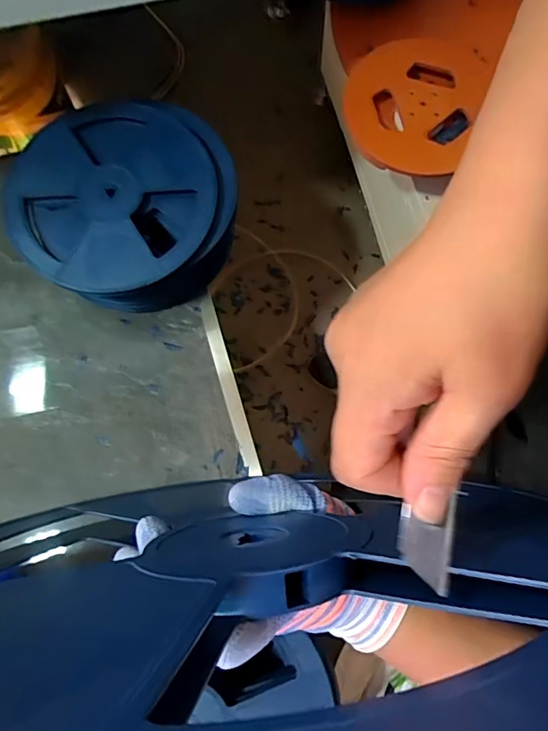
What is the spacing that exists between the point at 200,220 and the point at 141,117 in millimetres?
195

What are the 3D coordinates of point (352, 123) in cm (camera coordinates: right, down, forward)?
(13.0, -39.8, 83.7)

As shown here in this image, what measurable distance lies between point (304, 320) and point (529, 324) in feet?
3.718

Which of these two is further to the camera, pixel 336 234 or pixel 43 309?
pixel 336 234

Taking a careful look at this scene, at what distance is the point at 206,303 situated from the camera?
0.890 meters

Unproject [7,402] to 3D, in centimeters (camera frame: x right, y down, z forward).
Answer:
(-43.1, 6.1, 83.4)

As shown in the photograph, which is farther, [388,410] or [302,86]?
[302,86]

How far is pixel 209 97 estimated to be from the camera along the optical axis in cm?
143.4

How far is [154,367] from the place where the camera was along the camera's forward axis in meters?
0.848

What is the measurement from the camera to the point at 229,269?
1319mm

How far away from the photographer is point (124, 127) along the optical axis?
0.807m

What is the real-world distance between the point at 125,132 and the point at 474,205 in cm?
76.2

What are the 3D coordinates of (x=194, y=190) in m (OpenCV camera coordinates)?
(-0.121, -0.266, 0.779)

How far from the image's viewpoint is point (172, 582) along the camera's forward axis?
188 millimetres

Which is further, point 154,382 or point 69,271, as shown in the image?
point 154,382

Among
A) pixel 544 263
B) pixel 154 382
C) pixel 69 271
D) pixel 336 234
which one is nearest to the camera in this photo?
pixel 544 263

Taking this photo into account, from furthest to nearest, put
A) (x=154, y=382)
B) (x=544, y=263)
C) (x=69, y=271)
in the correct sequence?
1. (x=154, y=382)
2. (x=69, y=271)
3. (x=544, y=263)

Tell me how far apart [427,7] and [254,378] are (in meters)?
0.828

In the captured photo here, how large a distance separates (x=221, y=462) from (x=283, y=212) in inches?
31.38

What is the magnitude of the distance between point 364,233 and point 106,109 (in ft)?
2.381

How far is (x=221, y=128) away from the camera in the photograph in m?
1.413

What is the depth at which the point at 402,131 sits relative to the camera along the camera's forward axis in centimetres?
84.6

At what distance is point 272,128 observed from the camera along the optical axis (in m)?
1.405
